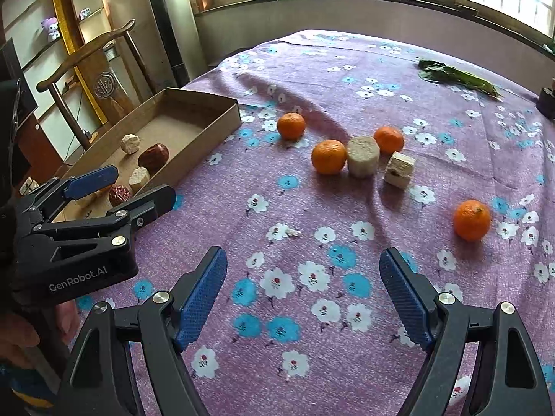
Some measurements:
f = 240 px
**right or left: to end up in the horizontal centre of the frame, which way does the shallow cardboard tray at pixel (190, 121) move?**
right

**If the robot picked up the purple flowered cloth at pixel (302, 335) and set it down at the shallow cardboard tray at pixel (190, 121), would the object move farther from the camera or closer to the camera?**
farther

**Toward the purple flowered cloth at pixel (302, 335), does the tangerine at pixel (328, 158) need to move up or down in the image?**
down

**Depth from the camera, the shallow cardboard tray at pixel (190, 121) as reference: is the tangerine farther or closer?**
closer

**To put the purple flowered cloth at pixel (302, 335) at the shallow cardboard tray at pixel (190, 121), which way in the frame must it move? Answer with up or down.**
up

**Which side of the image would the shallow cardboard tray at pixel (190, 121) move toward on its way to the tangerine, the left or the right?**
right

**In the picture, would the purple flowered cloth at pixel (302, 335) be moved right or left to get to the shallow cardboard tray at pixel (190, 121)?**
left

